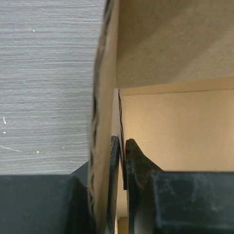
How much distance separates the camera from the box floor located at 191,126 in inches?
12.6
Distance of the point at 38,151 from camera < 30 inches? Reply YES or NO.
YES
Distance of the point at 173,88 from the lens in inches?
12.4
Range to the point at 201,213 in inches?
1.2
